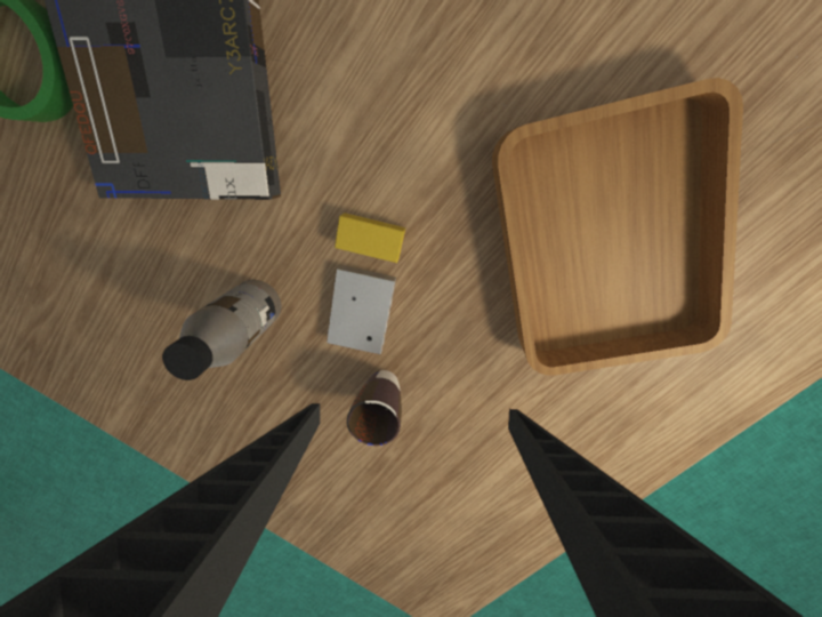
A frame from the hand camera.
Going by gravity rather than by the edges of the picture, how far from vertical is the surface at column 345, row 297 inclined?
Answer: Approx. 89 degrees
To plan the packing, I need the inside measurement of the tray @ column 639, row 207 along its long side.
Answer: Approx. 19.3 cm
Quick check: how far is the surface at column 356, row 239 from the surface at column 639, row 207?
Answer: Approx. 23.9 cm
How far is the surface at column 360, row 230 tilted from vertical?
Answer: Approx. 90 degrees
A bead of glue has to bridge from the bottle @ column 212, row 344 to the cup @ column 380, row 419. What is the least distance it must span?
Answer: Approx. 10.4 cm
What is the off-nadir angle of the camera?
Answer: Approx. 22 degrees
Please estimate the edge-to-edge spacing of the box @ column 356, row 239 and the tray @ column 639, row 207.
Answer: Approx. 8.3 cm
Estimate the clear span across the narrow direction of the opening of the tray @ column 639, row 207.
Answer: Approx. 15.0 cm
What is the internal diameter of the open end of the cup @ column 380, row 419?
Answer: Approx. 4.6 cm
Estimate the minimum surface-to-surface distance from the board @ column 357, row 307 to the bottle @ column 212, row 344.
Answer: Approx. 5.3 cm
